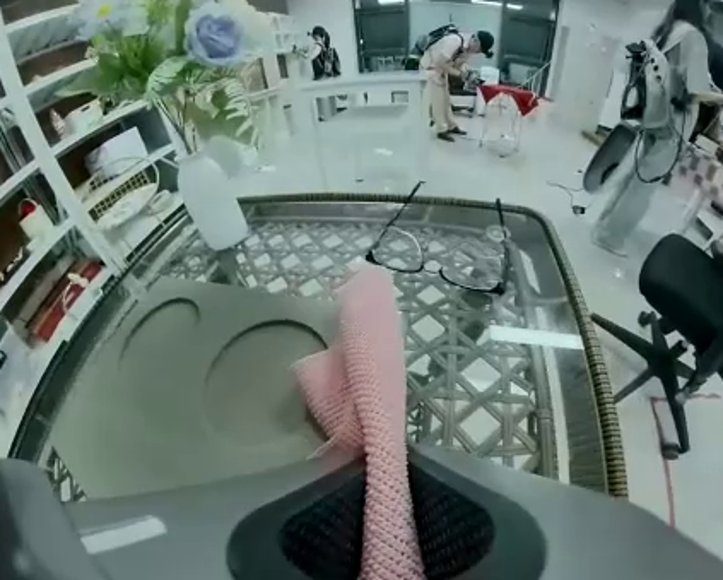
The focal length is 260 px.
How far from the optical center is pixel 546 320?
0.659 ft

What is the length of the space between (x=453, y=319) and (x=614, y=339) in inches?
46.64

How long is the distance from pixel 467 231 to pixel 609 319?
1.163m

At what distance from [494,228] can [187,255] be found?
44.0 cm

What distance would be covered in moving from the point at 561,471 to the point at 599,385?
7.7 centimetres

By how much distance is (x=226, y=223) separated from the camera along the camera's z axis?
31.9cm

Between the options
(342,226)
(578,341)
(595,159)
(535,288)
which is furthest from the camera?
(595,159)

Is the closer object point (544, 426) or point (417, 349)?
point (544, 426)

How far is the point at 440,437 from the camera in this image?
15.3cm

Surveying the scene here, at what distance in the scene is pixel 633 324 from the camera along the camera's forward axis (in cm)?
81.3

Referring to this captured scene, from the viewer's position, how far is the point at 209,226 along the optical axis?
0.313 meters

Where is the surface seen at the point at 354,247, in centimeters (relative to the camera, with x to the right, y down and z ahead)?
(-0.9, -5.2, 31.2)

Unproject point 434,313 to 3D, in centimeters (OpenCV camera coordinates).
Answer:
(6.7, 2.2, 22.8)

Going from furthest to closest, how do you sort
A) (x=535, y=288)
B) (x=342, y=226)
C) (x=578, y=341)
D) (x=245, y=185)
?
(x=245, y=185)
(x=342, y=226)
(x=535, y=288)
(x=578, y=341)

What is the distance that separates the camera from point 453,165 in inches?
84.98

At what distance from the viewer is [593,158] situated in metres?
1.039

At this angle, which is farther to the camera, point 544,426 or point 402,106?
point 402,106

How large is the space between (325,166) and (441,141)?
194.5cm

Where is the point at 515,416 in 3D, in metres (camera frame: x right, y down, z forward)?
(0.109, 0.090, 0.151)

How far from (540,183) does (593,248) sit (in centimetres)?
90.6

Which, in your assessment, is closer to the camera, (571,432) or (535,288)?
(571,432)

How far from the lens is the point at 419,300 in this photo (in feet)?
0.794

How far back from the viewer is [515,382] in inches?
6.63
